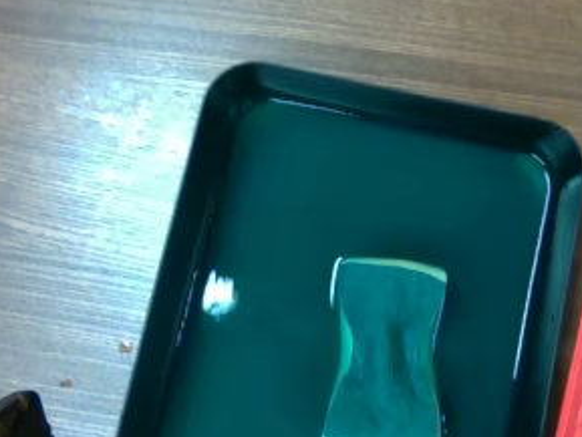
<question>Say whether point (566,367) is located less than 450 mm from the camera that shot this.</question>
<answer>Yes</answer>
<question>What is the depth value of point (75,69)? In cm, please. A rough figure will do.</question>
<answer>About 38 cm</answer>
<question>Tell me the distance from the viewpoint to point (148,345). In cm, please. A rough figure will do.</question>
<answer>About 32 cm</answer>
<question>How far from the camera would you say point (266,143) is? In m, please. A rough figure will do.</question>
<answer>About 0.35 m</answer>
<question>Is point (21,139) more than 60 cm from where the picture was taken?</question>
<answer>No</answer>
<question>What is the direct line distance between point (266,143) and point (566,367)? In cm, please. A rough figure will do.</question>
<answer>About 19 cm</answer>
